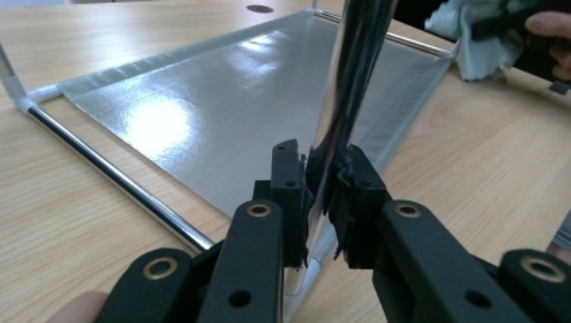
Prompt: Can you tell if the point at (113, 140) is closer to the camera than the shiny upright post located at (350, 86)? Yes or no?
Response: no

